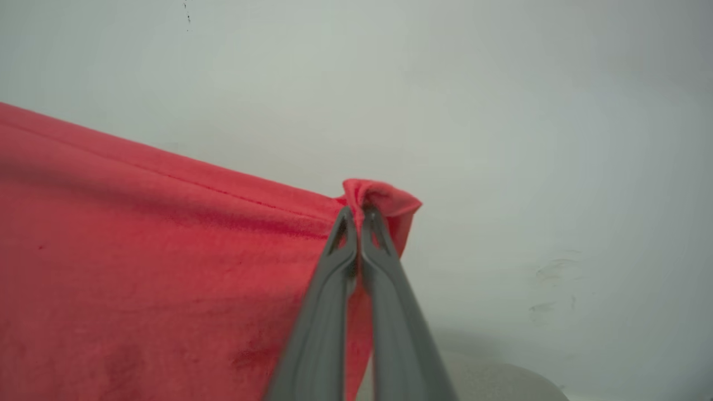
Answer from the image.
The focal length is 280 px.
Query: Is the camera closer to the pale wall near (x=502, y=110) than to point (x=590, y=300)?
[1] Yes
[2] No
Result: [1] Yes
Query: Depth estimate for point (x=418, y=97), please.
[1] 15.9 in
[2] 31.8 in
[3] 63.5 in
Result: [1] 15.9 in
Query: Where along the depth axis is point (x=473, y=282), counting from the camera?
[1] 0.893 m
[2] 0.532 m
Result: [2] 0.532 m
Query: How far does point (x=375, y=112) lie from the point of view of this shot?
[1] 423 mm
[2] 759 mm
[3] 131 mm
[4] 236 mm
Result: [1] 423 mm
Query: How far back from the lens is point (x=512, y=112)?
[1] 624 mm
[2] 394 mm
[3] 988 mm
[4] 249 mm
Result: [2] 394 mm
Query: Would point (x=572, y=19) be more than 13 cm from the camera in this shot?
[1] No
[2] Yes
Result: [2] Yes
